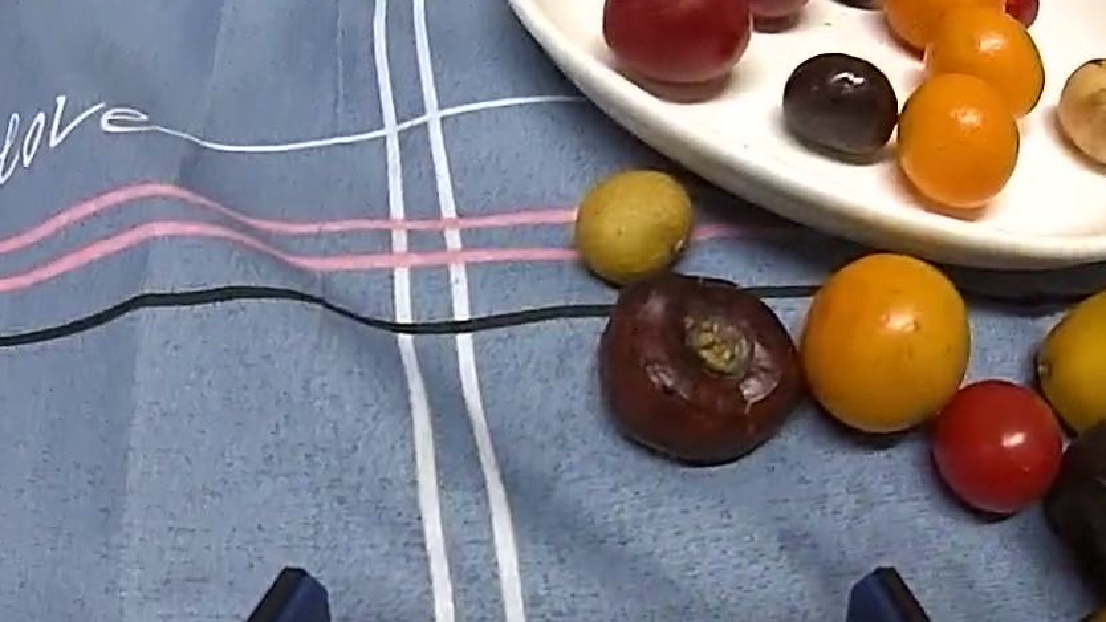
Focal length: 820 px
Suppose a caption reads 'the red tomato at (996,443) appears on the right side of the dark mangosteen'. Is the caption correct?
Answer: Yes.
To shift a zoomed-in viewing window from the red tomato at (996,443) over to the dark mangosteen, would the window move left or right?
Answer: Left.
